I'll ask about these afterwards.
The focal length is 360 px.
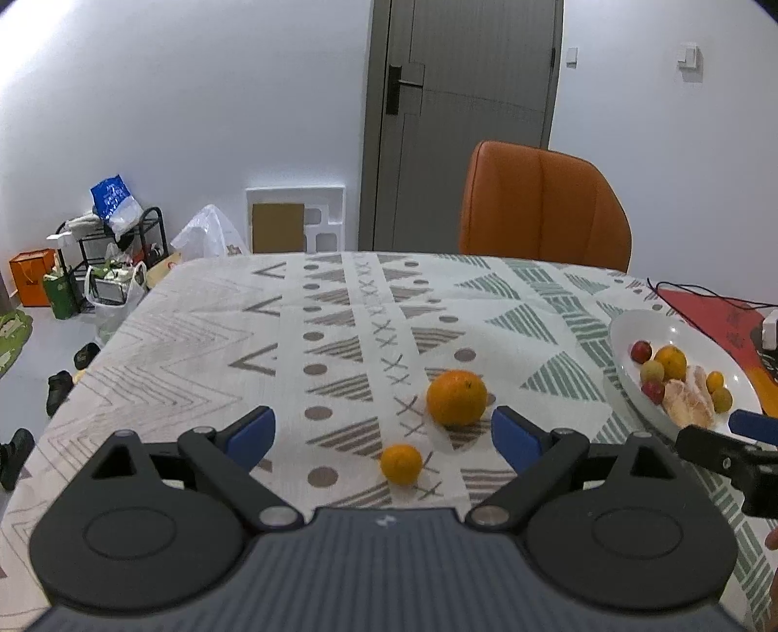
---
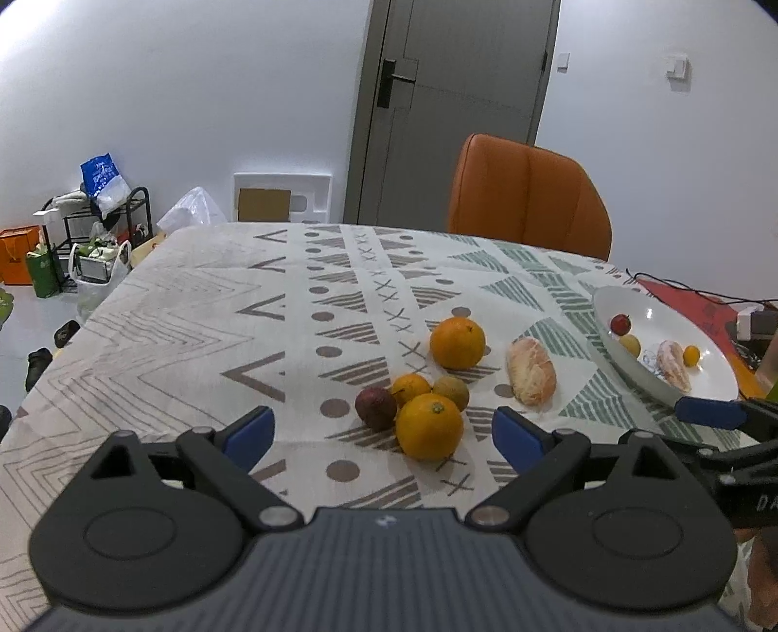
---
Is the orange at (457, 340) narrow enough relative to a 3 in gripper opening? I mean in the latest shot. yes
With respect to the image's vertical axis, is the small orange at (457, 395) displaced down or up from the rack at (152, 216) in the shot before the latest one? down
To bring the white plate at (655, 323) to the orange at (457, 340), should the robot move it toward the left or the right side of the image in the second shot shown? left
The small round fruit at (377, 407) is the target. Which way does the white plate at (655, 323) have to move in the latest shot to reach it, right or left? left
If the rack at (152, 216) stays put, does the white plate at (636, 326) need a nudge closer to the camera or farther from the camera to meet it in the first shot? farther
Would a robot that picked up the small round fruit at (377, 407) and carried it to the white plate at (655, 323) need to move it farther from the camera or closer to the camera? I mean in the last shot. farther
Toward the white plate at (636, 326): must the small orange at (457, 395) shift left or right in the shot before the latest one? right
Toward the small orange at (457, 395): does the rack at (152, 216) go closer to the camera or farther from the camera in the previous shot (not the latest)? closer
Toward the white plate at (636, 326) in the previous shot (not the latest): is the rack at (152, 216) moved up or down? down
